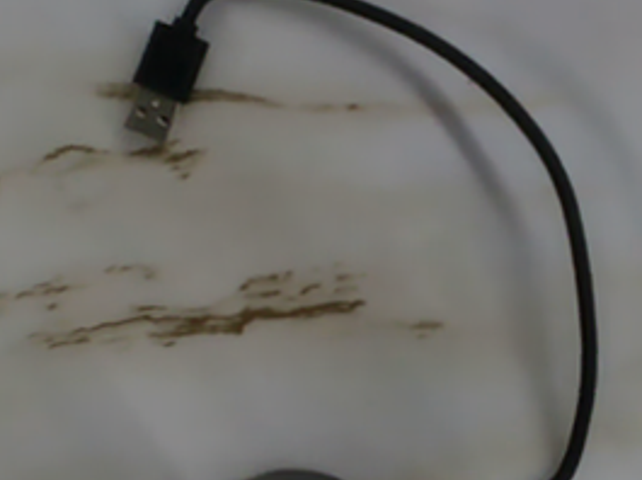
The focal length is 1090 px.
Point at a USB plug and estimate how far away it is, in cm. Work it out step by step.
Pixel: (175, 47)
Opposite edges: (143, 135), (187, 22)
Span in pixels = sqrt((187 - 143)**2 + (135 - 22)**2) = 121 px
Actual span ~ 3.2 cm
Depth = focal length * actual span / span in pixels = 1090 * 3.2 / 121 = 28.8 cm
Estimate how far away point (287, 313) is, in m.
0.30
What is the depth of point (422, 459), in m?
0.29
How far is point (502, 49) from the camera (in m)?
0.29
